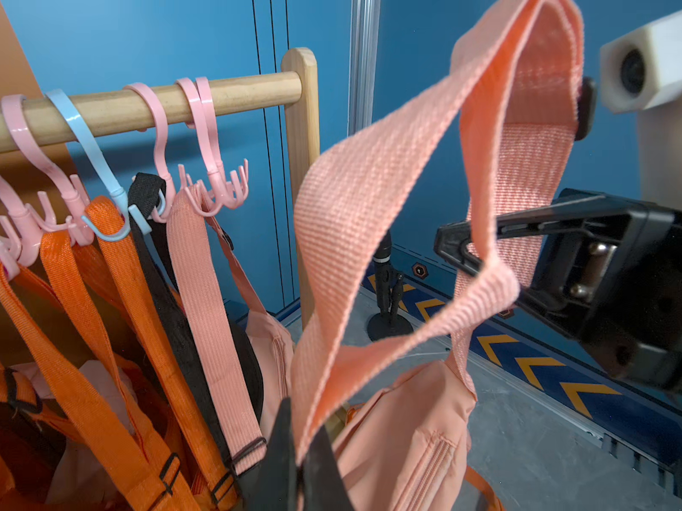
<question>width of the pink strap at (x=188, y=242)? Measure in centimetres.</question>
<answer>3.5</answer>
<question>Which one is more in the foreground, the pink strap at (x=188, y=242) or the light-blue hook at (x=57, y=96)?</question>
<answer>light-blue hook</answer>
<question>Depth estimate for the orange strap at (x=119, y=251), please. Measure in centimetres.</question>
<answer>26.4</answer>
<question>how long the pink strap at (x=188, y=242) is? Measure in centimetres.</question>
<answer>27.1</answer>
